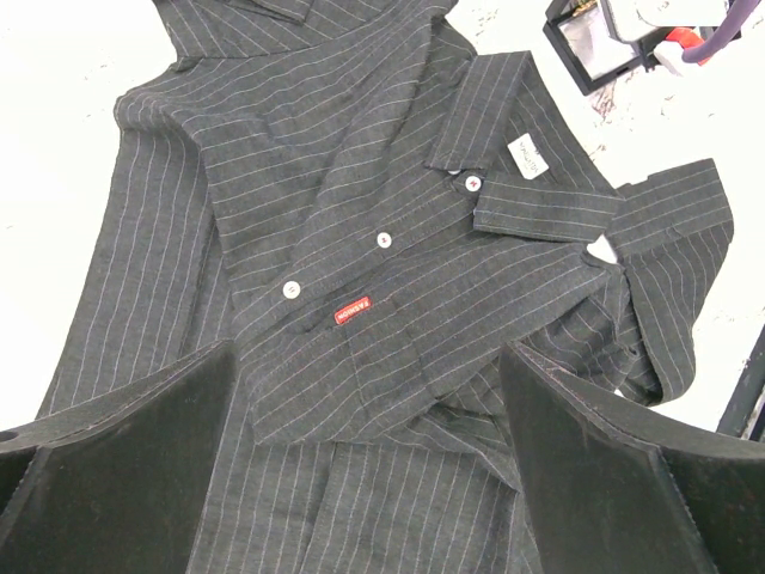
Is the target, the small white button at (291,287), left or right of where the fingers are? Left.
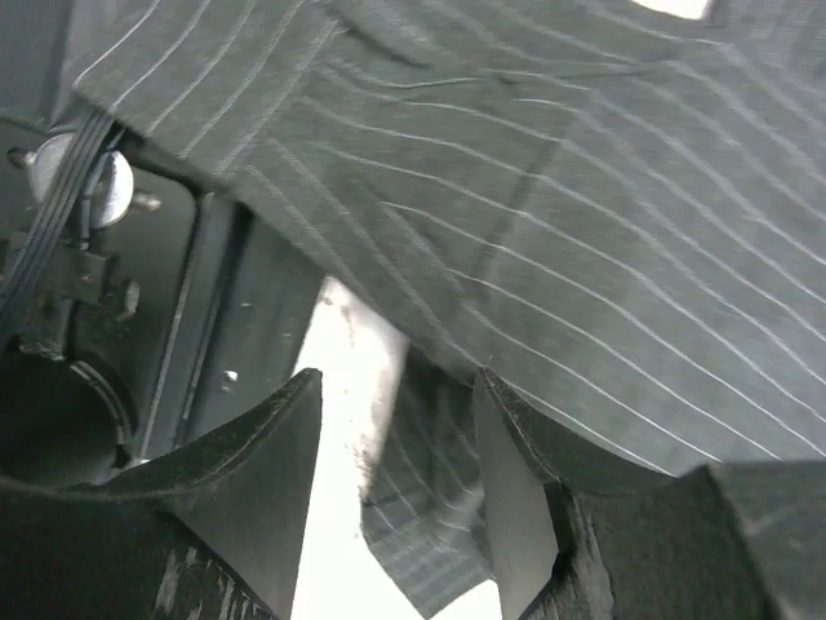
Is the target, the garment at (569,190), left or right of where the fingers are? Right.
